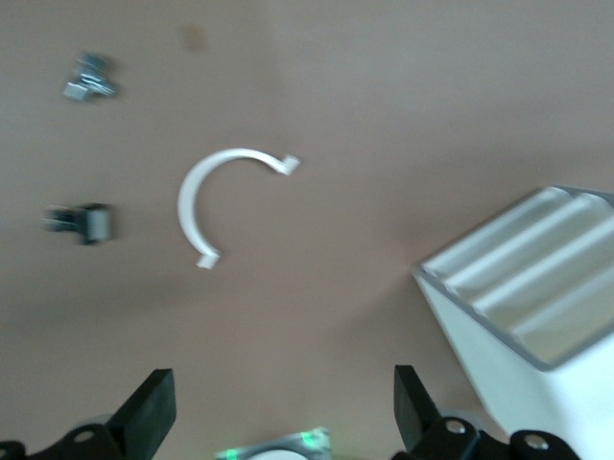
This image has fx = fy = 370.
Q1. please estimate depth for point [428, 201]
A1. 22.9 in

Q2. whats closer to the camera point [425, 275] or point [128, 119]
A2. point [128, 119]

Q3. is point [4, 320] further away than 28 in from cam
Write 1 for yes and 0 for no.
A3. 0

